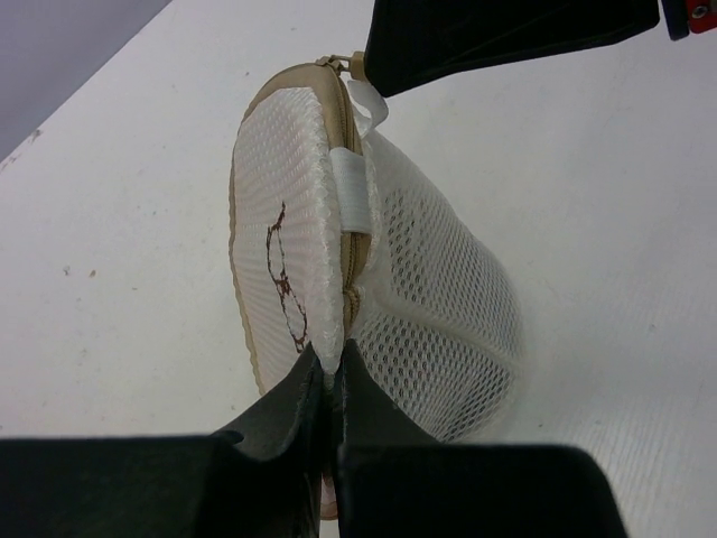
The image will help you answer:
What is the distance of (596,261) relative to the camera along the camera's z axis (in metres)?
0.296

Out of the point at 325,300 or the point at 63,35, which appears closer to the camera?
the point at 325,300

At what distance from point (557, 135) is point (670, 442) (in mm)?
233

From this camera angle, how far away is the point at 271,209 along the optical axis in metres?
0.168

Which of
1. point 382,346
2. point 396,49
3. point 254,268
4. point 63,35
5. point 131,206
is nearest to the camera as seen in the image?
point 396,49

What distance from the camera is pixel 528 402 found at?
0.867 feet

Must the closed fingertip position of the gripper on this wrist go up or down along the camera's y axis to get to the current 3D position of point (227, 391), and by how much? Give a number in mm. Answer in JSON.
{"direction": "down", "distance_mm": 58}

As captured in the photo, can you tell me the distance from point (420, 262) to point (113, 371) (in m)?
0.271

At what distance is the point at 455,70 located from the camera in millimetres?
128

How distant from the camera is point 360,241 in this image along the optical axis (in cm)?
12.2

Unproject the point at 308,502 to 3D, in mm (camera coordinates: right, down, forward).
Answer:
(-8, 33, 62)

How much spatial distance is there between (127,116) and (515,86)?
0.390 meters

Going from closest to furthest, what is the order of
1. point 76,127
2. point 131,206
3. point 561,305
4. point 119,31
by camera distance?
point 561,305 < point 131,206 < point 76,127 < point 119,31

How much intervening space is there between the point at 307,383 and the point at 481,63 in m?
0.098

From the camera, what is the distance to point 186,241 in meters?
0.365

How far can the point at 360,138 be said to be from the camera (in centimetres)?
12.7

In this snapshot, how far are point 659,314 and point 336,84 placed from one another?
0.832 feet

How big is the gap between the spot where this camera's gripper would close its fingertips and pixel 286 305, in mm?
33

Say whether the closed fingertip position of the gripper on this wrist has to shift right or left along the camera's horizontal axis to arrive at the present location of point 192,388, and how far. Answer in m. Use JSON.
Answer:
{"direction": "left", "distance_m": 0.114}

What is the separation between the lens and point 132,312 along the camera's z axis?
1.123ft

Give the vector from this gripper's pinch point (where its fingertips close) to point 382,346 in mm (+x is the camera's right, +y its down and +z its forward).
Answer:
(14, 1, 4)

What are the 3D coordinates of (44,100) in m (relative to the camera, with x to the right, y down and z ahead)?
(-0.368, -0.197, 0.494)

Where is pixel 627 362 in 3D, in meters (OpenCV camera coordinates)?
(0.160, 0.055, 0.264)

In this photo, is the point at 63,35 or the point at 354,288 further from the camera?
the point at 63,35

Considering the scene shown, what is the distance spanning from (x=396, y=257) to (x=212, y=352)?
0.213 metres

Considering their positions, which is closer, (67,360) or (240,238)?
(240,238)

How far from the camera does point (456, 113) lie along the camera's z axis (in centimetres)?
37.8
